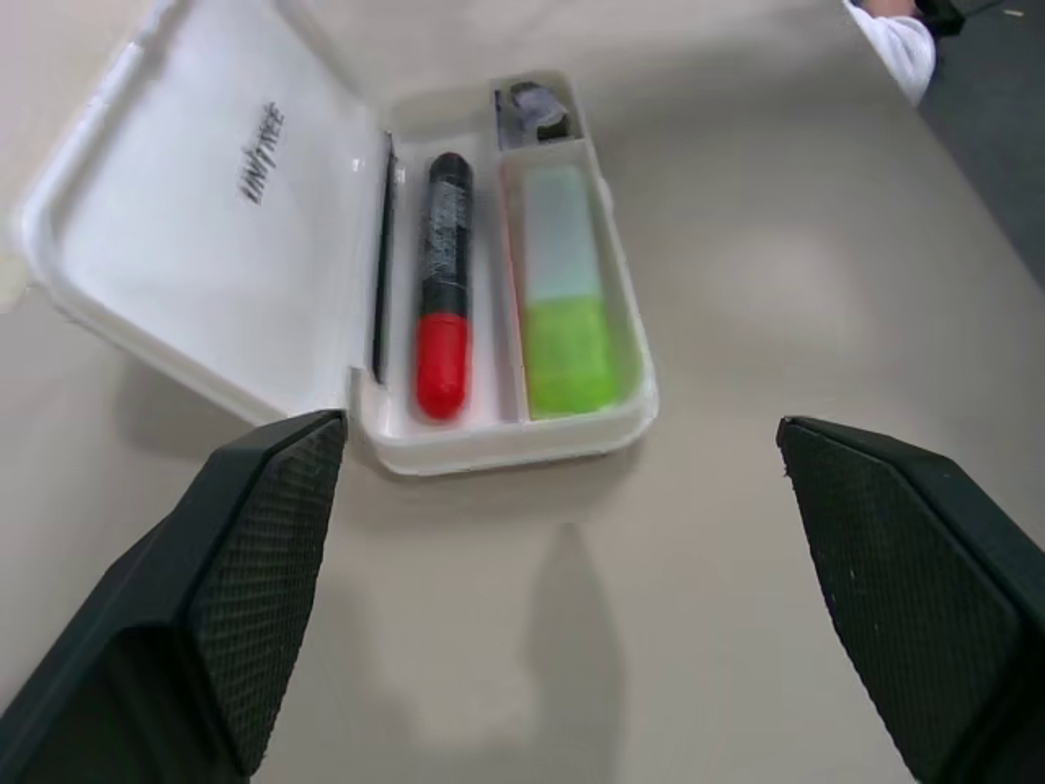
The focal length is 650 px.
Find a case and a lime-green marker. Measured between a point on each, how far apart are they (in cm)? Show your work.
Case: pixel (222, 216), depth ≈ 16.7 cm
Lime-green marker: pixel (572, 379), depth ≈ 18.2 cm
Offset across the image ≈ 10.1 cm
Depth offset = 18.2 - 16.7 = 1.5 cm
Distance = √(offset across the image² + depth offset²) = √(10.1² + 1.5²) = 10.2 cm
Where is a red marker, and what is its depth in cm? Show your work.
Pixel: (444, 327)
Edges: (421, 286), (467, 287)
Size in pixels = √((467 - 421)² + (287 - 286)²) = 46 px
True size ≈ 1.5 cm
Depth = focal length × true size / size in pixels = 650 × 1.5 / 46 = 21.2 cm
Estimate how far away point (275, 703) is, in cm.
7.4
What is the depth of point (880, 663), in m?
0.075
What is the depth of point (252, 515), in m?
0.069
